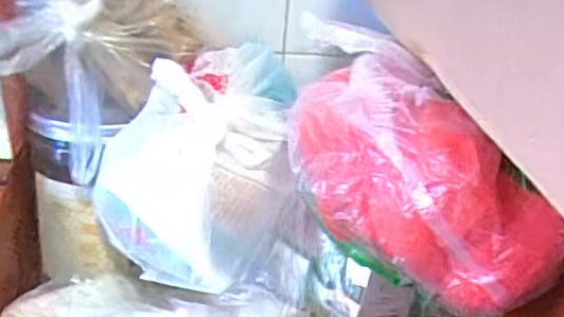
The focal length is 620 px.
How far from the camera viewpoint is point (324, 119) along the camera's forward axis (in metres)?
0.329

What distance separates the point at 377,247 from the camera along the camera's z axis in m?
0.334

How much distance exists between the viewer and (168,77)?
0.374m

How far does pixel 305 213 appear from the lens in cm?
38.9

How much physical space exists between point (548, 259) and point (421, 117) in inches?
3.74

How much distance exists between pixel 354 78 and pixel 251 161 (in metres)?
0.108

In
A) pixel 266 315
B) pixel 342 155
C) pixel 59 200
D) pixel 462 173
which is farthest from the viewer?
pixel 59 200

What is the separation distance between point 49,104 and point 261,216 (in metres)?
0.162

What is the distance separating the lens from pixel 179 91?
1.242 feet

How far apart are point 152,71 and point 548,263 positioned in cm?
24.3

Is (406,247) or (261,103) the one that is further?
(261,103)

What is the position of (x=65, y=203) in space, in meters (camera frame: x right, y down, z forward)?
(-0.145, 0.030, 0.417)

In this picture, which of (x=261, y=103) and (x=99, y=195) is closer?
(x=99, y=195)

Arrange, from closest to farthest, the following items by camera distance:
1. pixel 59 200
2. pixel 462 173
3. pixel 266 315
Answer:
1. pixel 462 173
2. pixel 266 315
3. pixel 59 200

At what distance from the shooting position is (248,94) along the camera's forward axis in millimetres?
416

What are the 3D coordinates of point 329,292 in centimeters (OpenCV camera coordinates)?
(2.9, 8.3, 38.4)

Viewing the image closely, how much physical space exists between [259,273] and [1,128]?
19.1 cm

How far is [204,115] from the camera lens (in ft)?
1.268

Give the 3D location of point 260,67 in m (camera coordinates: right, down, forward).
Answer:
(-0.015, -0.064, 0.439)

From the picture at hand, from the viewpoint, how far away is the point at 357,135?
32.9cm

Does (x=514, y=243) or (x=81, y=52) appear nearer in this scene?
(x=514, y=243)

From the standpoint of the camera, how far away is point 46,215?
424 millimetres

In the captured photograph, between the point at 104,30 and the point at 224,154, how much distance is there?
0.104 meters
